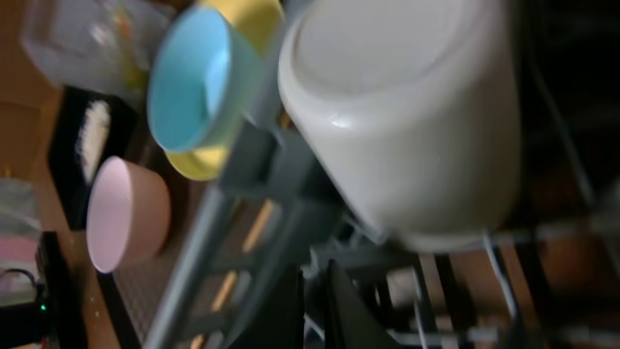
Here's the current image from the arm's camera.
Is the point at x=155, y=237 or is the point at x=356, y=307 the farther one from the camera?
[A] the point at x=155, y=237
[B] the point at x=356, y=307
-> A
Give me the depth of the point at x=110, y=40.
[A] 0.445 metres
[B] 1.990 metres
[C] 0.941 metres
-> A
So how far away from us is the point at x=41, y=159 in this picture?
[A] 0.794 metres
[B] 1.694 metres
-> A
How far off is the point at x=183, y=43 from whoever took this picture?
[A] 0.185 metres
[B] 0.283 metres
-> B
From this vantage point, how far off is the point at x=142, y=33?
[A] 0.213 metres
[B] 0.391 metres
[C] 0.116 metres
[D] 0.064 metres
-> B
I'd like the distance from the camera to the point at x=91, y=218.
[A] 0.624 metres
[B] 0.362 metres
[C] 1.077 metres
[D] 0.210 metres
-> B
